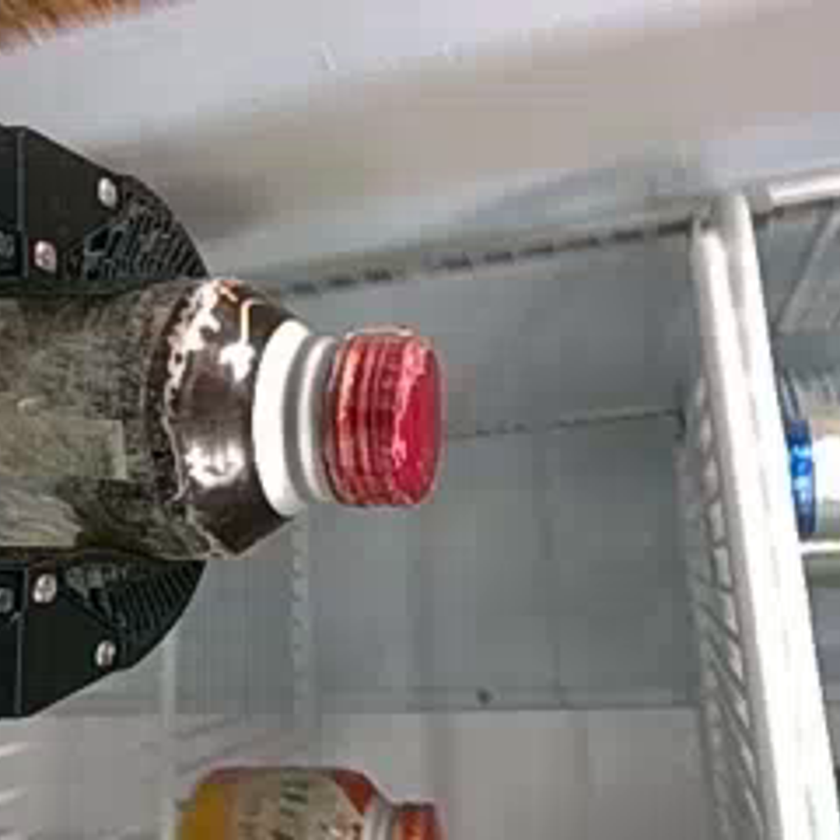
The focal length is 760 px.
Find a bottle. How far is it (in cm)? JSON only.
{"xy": [138, 421], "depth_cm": 13.3}
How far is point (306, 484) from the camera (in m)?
0.15
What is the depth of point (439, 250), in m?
0.25
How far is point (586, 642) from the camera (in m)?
0.52
